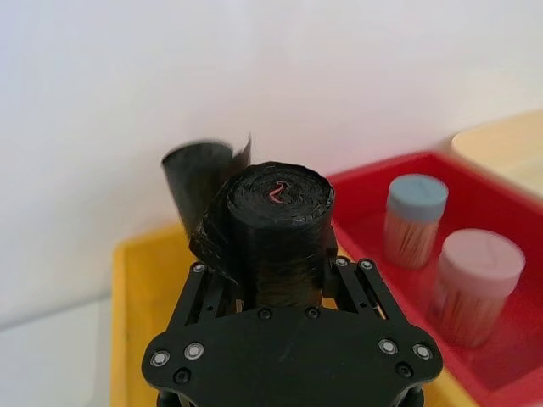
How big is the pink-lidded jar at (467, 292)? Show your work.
Real size ≈ 9.0 cm
Edges: (448, 339), (493, 232)
Size in pixels = √((493 − 448)² + (339 − 232)²) = 116 px
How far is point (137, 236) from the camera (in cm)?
31.7
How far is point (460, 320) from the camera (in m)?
0.25
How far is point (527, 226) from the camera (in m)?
0.30
